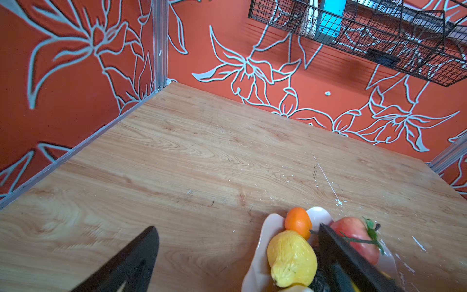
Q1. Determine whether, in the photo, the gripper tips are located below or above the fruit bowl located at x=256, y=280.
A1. above

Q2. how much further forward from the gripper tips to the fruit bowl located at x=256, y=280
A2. 0.041 m

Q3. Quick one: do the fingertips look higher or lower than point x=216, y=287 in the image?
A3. higher

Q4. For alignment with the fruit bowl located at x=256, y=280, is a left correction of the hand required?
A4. no

